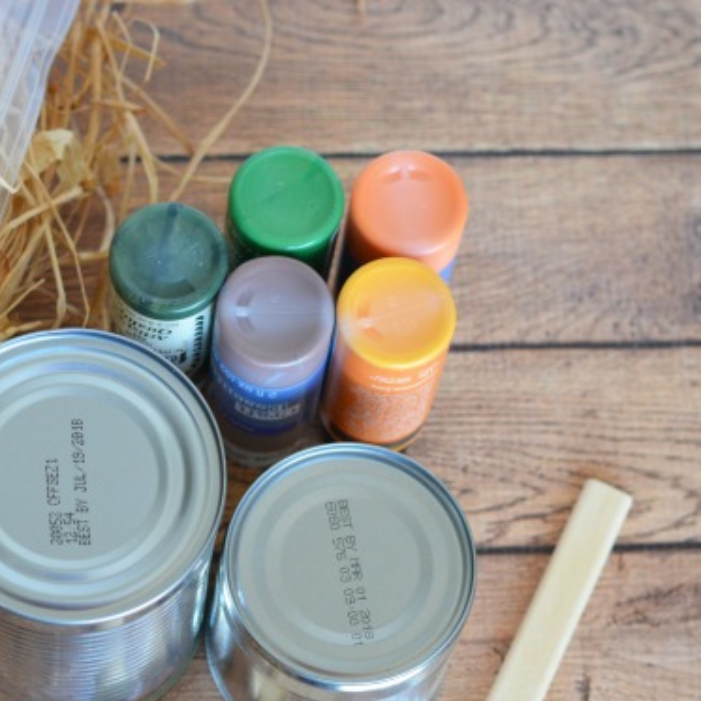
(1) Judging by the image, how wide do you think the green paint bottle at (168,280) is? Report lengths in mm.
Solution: approx. 32 millimeters
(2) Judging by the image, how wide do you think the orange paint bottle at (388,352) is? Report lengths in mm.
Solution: approx. 31 millimeters
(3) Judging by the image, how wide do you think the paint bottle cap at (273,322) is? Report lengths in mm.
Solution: approx. 31 millimeters
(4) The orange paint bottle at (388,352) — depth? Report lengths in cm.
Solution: approx. 57.8 centimeters
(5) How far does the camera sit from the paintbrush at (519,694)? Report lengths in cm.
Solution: approx. 60.3 centimeters
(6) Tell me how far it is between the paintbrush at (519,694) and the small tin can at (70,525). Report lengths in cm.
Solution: approx. 14.0 centimeters
